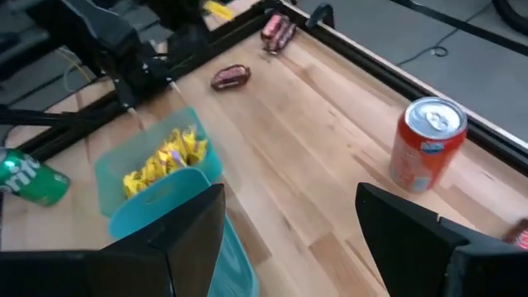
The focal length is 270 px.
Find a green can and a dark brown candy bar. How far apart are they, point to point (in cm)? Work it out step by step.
Green can: pixel (31, 181), depth: about 44.3 cm
Dark brown candy bar: pixel (232, 77), depth: about 53.9 cm
Gap in the image plane: about 37.9 cm
Depth gap = 53.9 - 44.3 = 9.6 cm
Straight-line distance = sqrt(gap in the image plane^2 + depth gap^2) = sqrt(37.9^2 + 9.6^2) = 39.1 cm
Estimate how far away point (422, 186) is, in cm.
33.7
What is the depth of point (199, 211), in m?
0.077
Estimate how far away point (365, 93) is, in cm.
46.7
